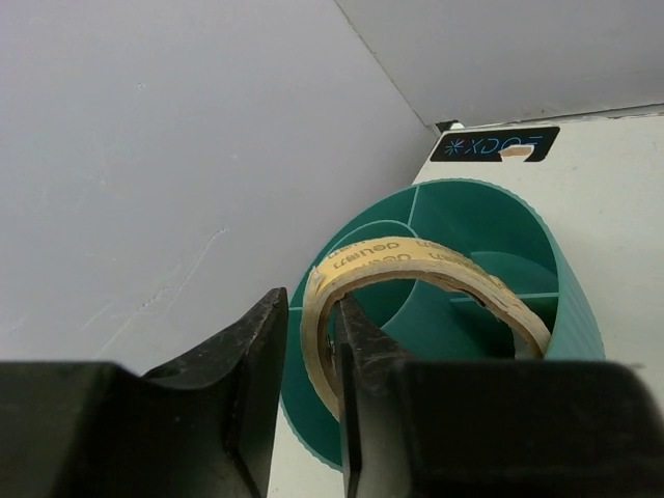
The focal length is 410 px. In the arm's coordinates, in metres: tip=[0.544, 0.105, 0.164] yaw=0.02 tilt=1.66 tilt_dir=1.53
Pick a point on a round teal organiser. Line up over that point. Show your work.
Round teal organiser: at (471, 217)
Going straight down, the gripper lands at: (469, 430)
Offset right in the picture ≈ 0.053 m
Offset up in the picture ≈ 0.082 m
Picture right, in the arm's axes = (cos(yaw), sin(yaw)) = (cos(0.02), sin(0.02)) = (1.000, 0.020)
Picture up, in the arm's axes = (-sin(yaw), cos(yaw)) = (-0.020, 1.000)
Move = offset right · picture right + offset up · picture up = 0.053 · (1.000, 0.020) + 0.082 · (-0.020, 1.000) = (0.051, 0.083) m
Goal = tip + move = (0.544, 0.105) + (0.051, 0.083) = (0.595, 0.188) m
Length of the move = √(0.051² + 0.083²) = 0.097 m
Lined up before the move (within 0.02 m)? 0.097 ≥ 0.02, so no
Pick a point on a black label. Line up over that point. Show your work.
Black label: at (460, 145)
Going straight down, the gripper lands at: (469, 430)
Offset right in the picture ≈ 0.058 m, after correcting for the viewing angle (in raw pixels, the point is left of the landing spot)
Offset up in the picture ≈ 0.239 m
Picture right, in the arm's axes = (cos(yaw), sin(yaw)) = (cos(0.02), sin(0.02)) = (1.000, 0.020)
Picture up, in the arm's axes = (-sin(yaw), cos(yaw)) = (-0.020, 1.000)
Move = offset right · picture right + offset up · picture up = 0.058 · (1.000, 0.020) + 0.239 · (-0.020, 1.000) = (0.053, 0.240) m
Goal = tip + move = (0.544, 0.105) + (0.053, 0.240) = (0.597, 0.345) m
Length of the move = √(0.053² + 0.240²) = 0.246 m
Lined up before the move (within 0.02 m)? 0.246 ≥ 0.02, so no
